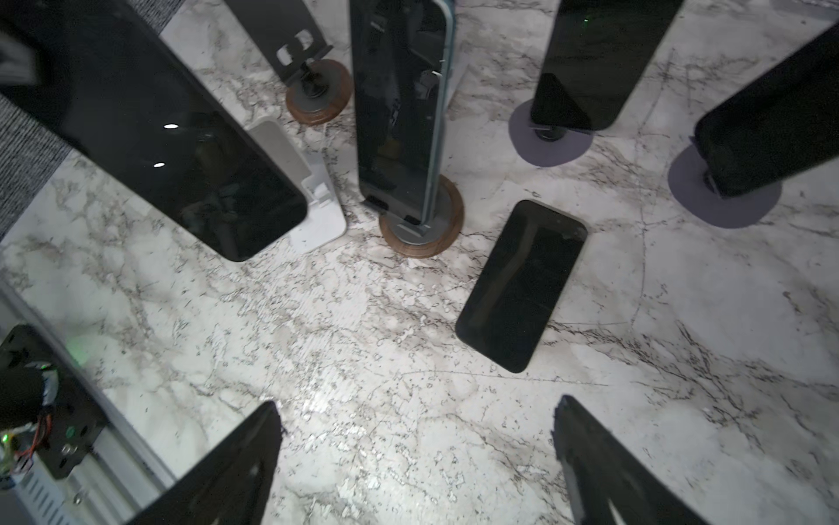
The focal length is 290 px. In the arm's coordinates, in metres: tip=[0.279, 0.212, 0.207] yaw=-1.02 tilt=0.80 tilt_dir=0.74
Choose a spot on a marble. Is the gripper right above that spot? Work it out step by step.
Marble: at (393, 350)
Going straight down, the gripper lands at: (443, 375)
Offset right in the image ≈ -0.048 m
Offset up in the image ≈ 0.021 m
Image right, in the arm's axes = (cos(yaw), sin(yaw)) = (cos(-1.02), sin(-1.02)) = (0.523, -0.852)
Image up, in the arm's axes = (-sin(yaw), cos(yaw)) = (0.852, 0.523)
Move = offset right × image right + offset up × image up = -0.048 × (0.523, -0.852) + 0.021 × (0.852, 0.523) = (-0.007, 0.052) m
Target = tip + move = (0.279, 0.212) + (-0.007, 0.052) = (0.272, 0.264) m
Distance to move = √((-0.007)² + 0.052²) = 0.052 m
Lined up (within 0.02 m)? 0.052 ≥ 0.02, so no
